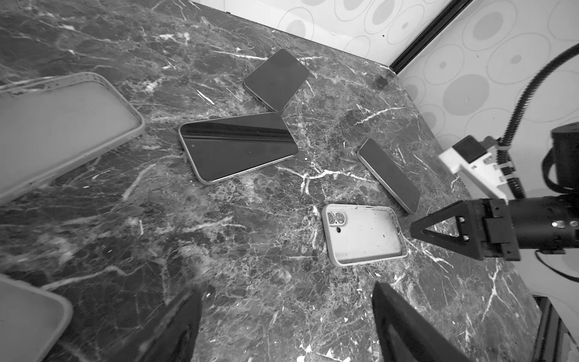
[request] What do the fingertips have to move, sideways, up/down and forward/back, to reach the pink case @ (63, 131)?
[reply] 7.5 inches to the left, 1.8 inches up, 4.5 inches forward
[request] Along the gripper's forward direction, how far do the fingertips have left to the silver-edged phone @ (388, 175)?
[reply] 11.0 inches
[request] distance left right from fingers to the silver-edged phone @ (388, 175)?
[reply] 7.6 inches to the right
